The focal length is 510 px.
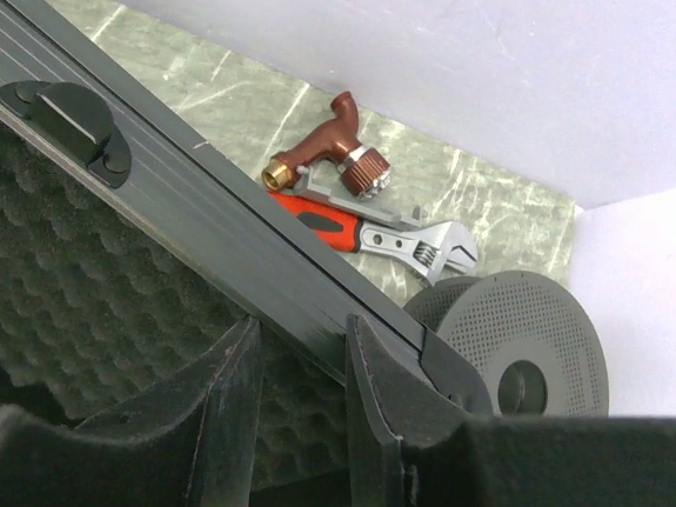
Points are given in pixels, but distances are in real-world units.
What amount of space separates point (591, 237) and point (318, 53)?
14.15 inches

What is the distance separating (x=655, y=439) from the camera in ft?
0.107

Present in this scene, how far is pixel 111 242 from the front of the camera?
18.4 centimetres

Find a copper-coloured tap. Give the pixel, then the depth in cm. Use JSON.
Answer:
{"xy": [332, 155], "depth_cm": 41.2}

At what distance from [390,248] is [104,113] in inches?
12.64

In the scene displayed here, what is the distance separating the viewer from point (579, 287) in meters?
0.551

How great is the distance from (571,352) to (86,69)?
0.423m

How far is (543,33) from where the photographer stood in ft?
1.089

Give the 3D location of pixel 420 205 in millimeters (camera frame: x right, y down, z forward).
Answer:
(74, -43, 465)

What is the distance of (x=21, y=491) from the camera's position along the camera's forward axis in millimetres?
35

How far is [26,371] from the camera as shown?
0.261 meters

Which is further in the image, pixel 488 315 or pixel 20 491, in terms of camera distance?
pixel 488 315

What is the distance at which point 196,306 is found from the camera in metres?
0.188

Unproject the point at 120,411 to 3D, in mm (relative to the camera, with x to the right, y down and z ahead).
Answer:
(-32, 23, 74)

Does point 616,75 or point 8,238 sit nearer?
point 8,238

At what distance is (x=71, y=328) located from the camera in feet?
0.743

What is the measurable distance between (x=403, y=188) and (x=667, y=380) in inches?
11.14

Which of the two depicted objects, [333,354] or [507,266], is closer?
[333,354]
